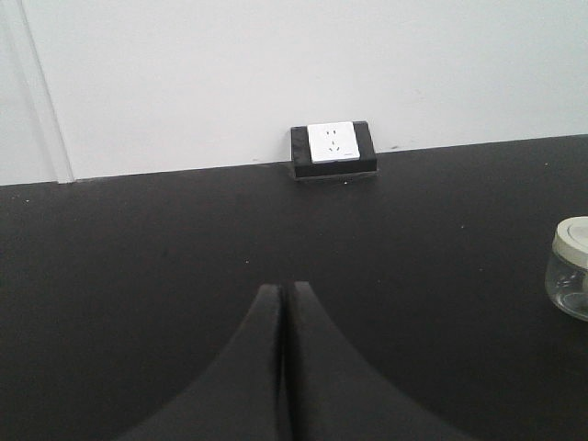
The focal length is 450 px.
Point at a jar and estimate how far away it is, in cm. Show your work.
Position in the image: (566, 277)
Opposite edges: (566, 220), (566, 311)
Size in pixels = 311 - 220 = 91 px
True size ≈ 8.8 cm
Distance from the camera = focal length * true size / size in pixels = 450 * 8.8 / 91 = 43.5 cm
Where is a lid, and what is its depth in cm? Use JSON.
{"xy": [571, 243], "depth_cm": 41.5}
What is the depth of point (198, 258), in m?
0.588
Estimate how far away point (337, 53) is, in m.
0.804
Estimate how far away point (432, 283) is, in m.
0.508
